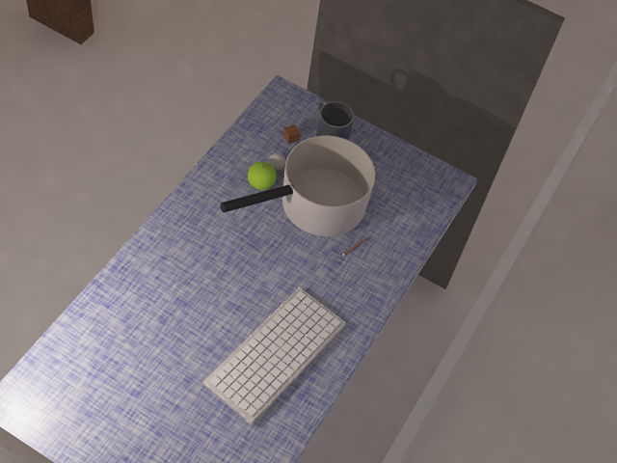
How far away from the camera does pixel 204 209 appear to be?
6.929 feet

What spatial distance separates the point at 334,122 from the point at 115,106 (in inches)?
50.59

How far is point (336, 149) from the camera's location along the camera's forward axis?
2.153m

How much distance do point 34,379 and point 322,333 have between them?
58.1 cm

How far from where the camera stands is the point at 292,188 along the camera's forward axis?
2.027m

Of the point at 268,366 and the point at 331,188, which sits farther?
the point at 331,188

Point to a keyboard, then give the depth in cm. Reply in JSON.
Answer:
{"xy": [274, 355], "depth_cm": 190.6}

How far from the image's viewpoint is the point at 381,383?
280.5 centimetres

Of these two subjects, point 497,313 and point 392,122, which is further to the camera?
point 497,313

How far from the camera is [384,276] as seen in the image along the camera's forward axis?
81.17 inches

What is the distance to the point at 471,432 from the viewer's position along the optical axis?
274.6cm

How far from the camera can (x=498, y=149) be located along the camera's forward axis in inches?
96.38

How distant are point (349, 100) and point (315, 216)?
2.216 feet

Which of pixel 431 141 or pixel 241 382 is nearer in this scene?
pixel 241 382

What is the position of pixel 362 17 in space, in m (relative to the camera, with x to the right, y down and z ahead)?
(0.138, -0.540, 2.378)

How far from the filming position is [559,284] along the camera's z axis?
3074 millimetres

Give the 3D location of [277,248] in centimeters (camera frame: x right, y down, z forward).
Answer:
(-6.9, 3.7, 207.4)

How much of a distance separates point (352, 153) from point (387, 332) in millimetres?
918

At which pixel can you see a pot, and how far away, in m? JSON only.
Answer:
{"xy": [321, 182], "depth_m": 2.184}
